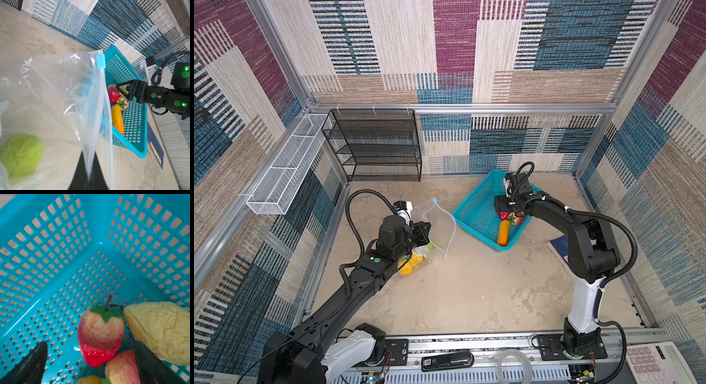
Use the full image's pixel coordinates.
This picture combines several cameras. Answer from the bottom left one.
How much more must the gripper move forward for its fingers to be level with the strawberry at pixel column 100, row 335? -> 2.2 cm
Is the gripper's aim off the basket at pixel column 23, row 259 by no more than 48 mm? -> Nope
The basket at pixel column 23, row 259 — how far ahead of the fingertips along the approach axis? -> 6.4 cm
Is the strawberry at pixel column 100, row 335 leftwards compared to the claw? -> Nope
